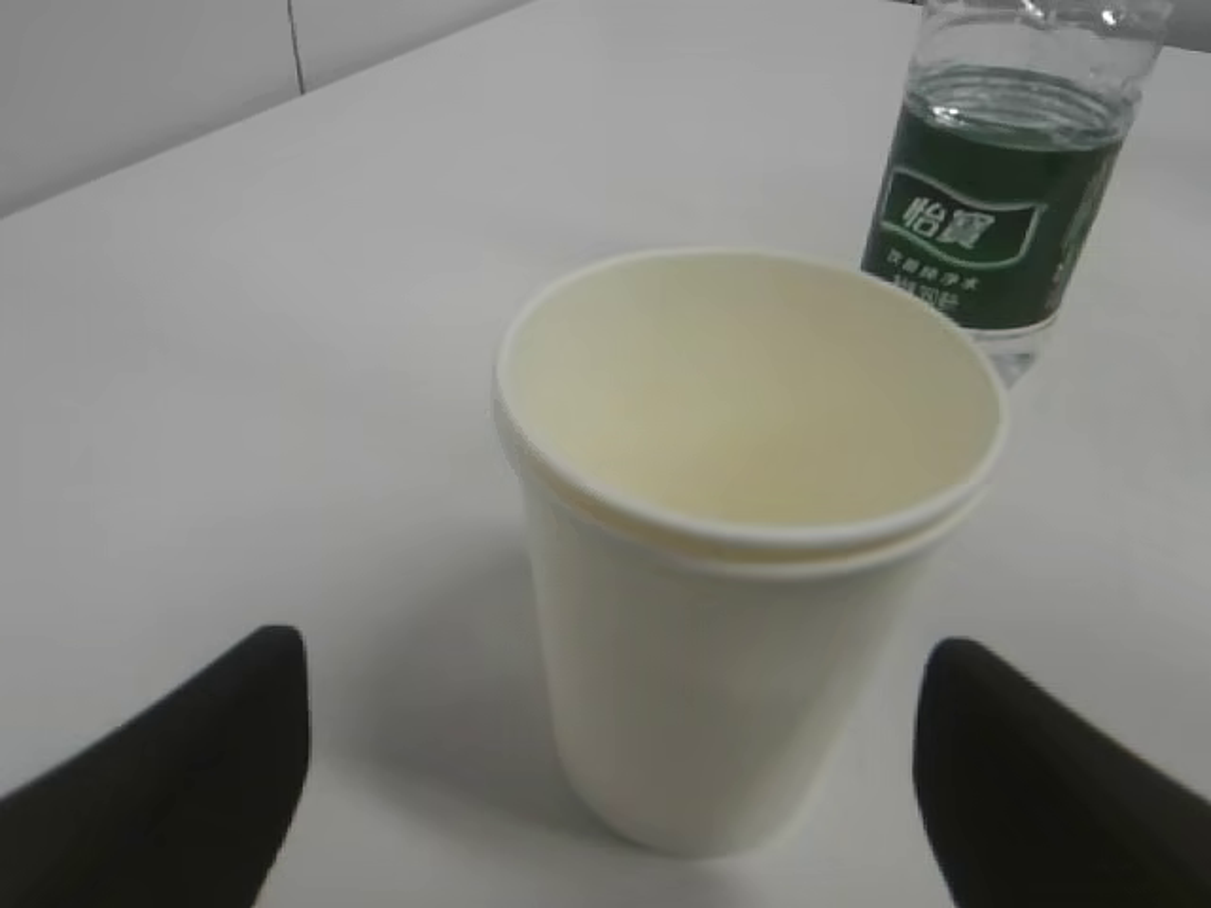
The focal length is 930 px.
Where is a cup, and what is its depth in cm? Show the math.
Position in the image: (746, 436)
Edges: (556, 739), (828, 267)
Apparent size = sqrt((828 - 556)^2 + (739 - 267)^2) = 545 px
Real size: about 9.3 cm
Distance from the camera = focal length * real size / apparent size = 930 * 9.3 / 545 = 15.9 cm
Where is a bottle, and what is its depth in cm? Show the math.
Position in the image: (1024, 86)
Edges: (900, 119), (1101, 196)
Apparent size = sqrt((1101 - 900)^2 + (196 - 119)^2) = 215 px
Real size: about 5.5 cm
Distance from the camera = focal length * real size / apparent size = 930 * 5.5 / 215 = 23.8 cm
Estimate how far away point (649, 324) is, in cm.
16.4
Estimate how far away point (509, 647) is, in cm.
19.7
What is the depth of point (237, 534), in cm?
22.1
